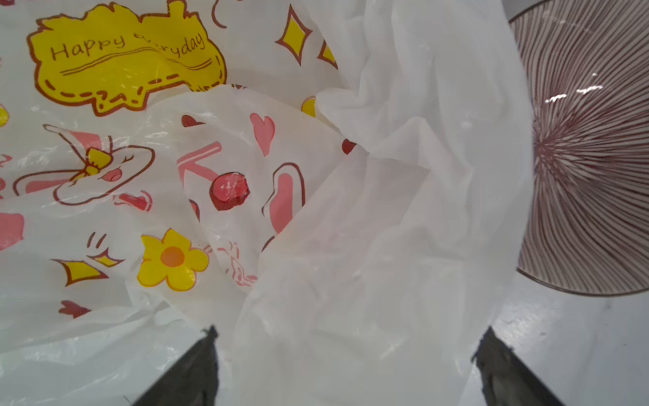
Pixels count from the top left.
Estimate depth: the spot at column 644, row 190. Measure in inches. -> Somewhere near 5.3 inches.
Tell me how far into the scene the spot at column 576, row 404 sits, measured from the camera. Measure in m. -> About 0.184 metres from the camera.
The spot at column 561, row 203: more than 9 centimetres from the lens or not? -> yes
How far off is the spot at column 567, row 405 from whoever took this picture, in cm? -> Roughly 18.5 centimetres from the viewpoint.
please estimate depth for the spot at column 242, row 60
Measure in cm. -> Looks like 20.6 centimetres.
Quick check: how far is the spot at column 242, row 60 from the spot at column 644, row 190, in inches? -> About 8.8 inches.
